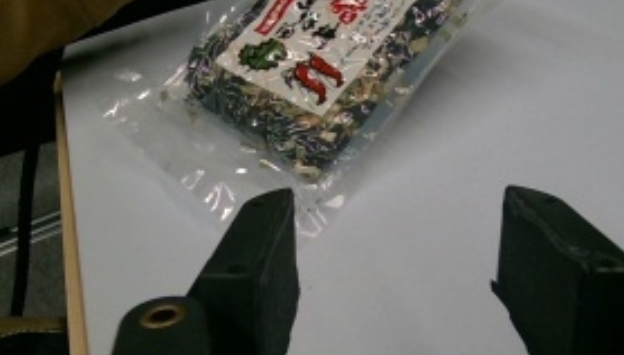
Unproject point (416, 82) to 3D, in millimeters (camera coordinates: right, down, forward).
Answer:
(62, -56, 284)

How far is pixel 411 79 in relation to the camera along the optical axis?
284 millimetres

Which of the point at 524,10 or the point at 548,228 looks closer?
the point at 548,228

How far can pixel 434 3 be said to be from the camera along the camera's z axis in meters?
0.298

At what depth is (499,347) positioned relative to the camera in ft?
0.619

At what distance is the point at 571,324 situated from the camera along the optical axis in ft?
0.229

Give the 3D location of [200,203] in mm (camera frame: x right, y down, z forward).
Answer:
(-62, 15, 284)

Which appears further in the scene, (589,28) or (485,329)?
(589,28)

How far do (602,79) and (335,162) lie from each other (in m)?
0.181

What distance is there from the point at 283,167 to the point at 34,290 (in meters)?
1.102

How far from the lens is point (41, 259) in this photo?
4.041 ft

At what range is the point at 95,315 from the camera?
0.242 m

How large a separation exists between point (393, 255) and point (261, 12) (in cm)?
20.5

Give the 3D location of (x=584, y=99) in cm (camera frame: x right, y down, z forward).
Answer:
(16.8, -4.8, 28.7)

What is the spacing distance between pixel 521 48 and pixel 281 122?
0.183m

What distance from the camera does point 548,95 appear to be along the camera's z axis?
0.969 feet

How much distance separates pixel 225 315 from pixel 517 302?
55 millimetres

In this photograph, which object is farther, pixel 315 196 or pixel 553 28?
pixel 553 28

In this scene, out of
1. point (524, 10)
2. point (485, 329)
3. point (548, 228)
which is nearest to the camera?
point (548, 228)

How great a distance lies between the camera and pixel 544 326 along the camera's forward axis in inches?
3.10

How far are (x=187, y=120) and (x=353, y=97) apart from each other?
0.409ft

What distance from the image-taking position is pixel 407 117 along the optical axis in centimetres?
30.5

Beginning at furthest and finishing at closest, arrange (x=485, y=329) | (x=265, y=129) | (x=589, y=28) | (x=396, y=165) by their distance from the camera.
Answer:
(x=589, y=28)
(x=265, y=129)
(x=396, y=165)
(x=485, y=329)
